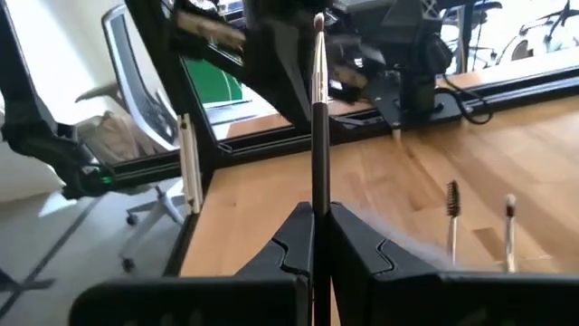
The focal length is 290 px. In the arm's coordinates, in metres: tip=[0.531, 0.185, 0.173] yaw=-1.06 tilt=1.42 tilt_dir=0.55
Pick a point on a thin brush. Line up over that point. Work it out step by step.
Thin brush: pixel (318, 108)
Where the gripper would land: (324, 213)
Gap right in the picture ~ 0.007 m (measured in the arm's xy plane; from this camera angle, the point appears left of the landing spot)
Gap up in the picture ~ 0.012 m
Picture right, in the arm's axes = (cos(yaw), sin(yaw)) = (cos(-1.06), sin(-1.06)) = (0.489, -0.872)
Picture up, in the arm's axes = (-sin(yaw), cos(yaw)) = (0.872, 0.489)
Move = gap right * picture right + gap up * picture up = 0.007 * (0.489, -0.872) + 0.012 * (0.872, 0.489) = (0.014, 0.000) m
Goal = tip + move = (0.531, 0.185) + (0.014, 0.000) = (0.545, 0.185) m
Length of the move = sqrt(0.014**2 + 0.000**2) = 0.014 m
Lined up already (within 0.02 m)? 0.014 < 0.02, so yes
